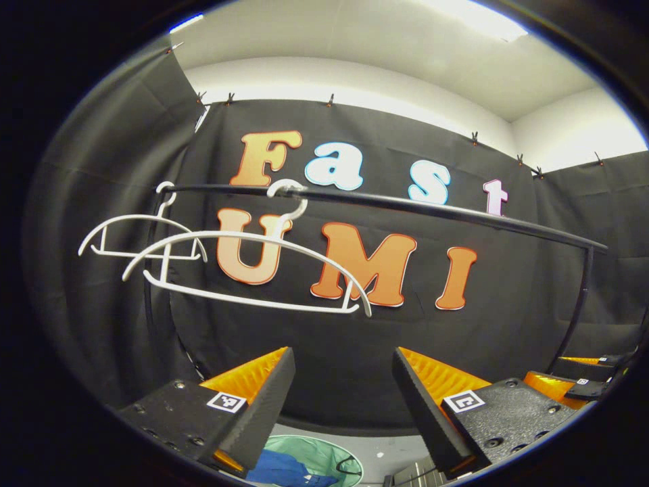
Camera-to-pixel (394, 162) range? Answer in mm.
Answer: about 710 millimetres
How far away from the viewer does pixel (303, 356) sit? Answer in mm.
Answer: about 687 millimetres
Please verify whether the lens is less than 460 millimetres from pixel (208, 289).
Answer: no
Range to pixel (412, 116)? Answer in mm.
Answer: about 751 millimetres
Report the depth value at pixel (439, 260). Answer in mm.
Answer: about 659 millimetres
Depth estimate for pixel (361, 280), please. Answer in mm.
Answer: about 681 millimetres
